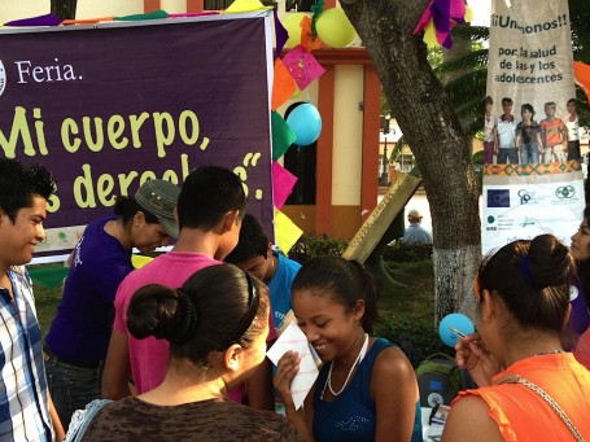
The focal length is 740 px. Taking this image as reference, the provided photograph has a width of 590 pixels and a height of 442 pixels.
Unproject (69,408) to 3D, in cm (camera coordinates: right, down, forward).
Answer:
(-104, 87, 340)

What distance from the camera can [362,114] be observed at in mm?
14665

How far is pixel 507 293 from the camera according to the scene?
1.74 m

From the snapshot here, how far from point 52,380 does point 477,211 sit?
9.28 ft

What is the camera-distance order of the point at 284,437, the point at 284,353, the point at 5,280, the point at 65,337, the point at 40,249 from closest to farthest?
the point at 284,437 < the point at 284,353 < the point at 5,280 < the point at 65,337 < the point at 40,249

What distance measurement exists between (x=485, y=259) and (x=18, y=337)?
59.0 inches

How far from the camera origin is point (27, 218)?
2352mm

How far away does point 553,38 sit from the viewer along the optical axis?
471 cm

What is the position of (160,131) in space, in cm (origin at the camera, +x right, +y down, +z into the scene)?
(-81, -54, 450)

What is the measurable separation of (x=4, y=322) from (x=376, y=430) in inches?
47.6

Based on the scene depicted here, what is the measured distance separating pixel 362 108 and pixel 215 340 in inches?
525

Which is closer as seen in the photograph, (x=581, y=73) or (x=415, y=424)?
(x=415, y=424)

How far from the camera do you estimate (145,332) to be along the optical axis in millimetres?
1581

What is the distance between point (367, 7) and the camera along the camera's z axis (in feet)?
14.9

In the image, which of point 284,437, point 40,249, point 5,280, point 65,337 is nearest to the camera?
point 284,437

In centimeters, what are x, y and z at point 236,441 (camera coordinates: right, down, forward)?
(-11, 43, 145)

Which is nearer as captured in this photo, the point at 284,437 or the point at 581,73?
the point at 284,437

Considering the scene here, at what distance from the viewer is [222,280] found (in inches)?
63.8

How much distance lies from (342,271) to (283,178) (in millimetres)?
2435

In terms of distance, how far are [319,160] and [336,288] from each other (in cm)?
1256

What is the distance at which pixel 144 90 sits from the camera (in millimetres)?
4484

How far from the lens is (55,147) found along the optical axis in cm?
442

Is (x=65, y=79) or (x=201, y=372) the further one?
(x=65, y=79)
